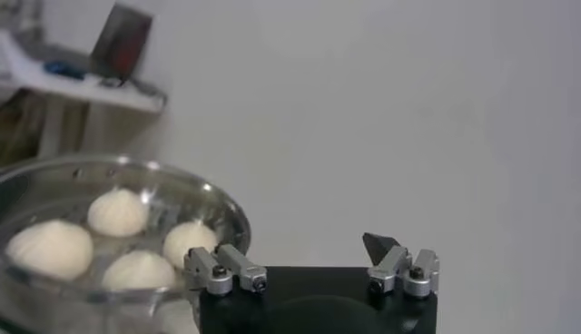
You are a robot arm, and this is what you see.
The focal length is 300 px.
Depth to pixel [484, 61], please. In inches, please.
15.1
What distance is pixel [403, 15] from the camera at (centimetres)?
46.1
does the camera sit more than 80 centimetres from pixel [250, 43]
nope
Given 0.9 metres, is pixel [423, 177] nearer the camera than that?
yep
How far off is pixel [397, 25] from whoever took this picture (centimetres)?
46.9
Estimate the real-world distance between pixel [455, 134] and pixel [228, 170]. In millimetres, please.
465
